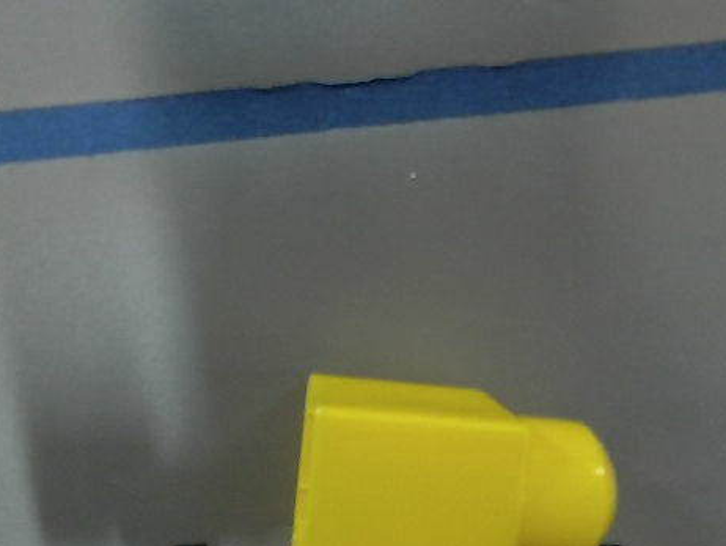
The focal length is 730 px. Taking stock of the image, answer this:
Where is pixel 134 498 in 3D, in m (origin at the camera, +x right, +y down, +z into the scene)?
(-0.048, 0.047, 0.150)

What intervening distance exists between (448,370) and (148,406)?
6.4 cm

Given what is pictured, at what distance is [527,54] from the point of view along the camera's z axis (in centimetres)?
15.4

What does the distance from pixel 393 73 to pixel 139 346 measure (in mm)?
77

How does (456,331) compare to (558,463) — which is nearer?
(558,463)

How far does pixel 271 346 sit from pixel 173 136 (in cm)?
4.7

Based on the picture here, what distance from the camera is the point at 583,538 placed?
0.135 metres

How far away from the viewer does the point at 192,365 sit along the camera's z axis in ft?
0.492

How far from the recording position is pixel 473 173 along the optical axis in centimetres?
15.4

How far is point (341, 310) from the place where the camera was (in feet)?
0.500

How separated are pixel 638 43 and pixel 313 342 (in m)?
0.092

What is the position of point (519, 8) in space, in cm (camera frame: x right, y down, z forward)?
(3.2, -5.4, 15.3)

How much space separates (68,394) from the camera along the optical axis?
148 mm

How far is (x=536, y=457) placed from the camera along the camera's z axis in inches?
5.19

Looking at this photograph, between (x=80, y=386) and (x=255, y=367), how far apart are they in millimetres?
36

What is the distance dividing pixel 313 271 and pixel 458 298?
0.031m

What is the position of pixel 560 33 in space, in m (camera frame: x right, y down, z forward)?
(0.041, -0.049, 0.154)

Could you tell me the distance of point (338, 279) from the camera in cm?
15.2

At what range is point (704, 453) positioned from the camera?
16.3 centimetres
